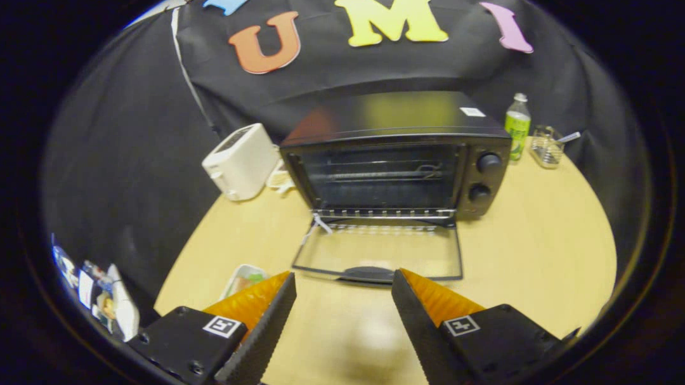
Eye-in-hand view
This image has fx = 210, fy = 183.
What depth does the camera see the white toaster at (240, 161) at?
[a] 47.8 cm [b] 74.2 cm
a

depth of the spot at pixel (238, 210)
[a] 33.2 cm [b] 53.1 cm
b

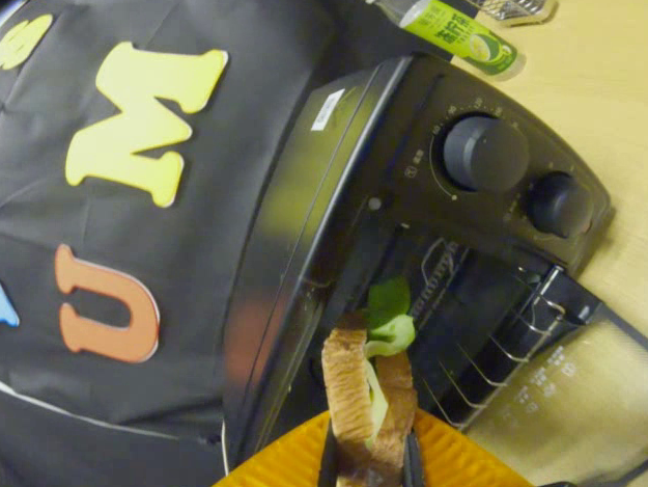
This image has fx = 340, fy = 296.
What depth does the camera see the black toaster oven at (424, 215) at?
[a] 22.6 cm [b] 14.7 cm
b

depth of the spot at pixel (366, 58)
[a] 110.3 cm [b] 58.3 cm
b

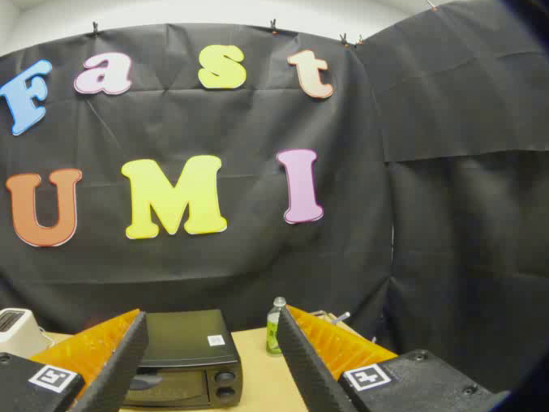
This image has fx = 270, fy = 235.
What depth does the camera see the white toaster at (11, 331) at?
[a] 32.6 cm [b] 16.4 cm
a

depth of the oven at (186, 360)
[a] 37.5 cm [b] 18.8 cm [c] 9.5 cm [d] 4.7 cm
a

